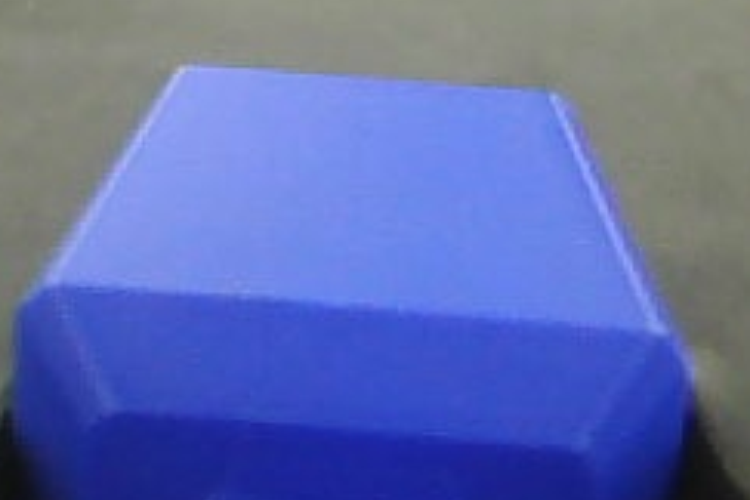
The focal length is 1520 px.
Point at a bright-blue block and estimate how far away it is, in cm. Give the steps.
Pixel: (344, 325)
Endpoints: (21, 433), (666, 489)
Size in the image = sqrt((666 - 21)**2 + (489 - 433)**2) = 647 px
True size ~ 4.3 cm
Depth = focal length * true size / size in the image = 1520 * 4.3 / 647 = 10.1 cm
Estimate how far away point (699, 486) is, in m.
0.101
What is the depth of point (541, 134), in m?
0.148
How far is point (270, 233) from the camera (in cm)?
11.3
